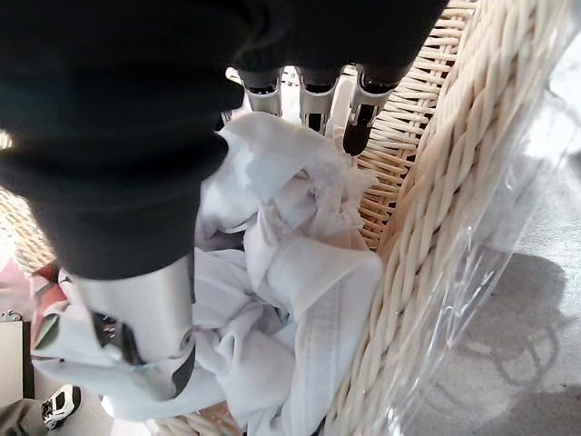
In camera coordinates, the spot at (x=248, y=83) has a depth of 0.116 m.
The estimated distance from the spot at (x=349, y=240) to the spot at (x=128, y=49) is 0.122 m.
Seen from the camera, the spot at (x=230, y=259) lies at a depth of 0.144 m.
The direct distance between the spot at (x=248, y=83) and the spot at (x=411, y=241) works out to 0.096 m.
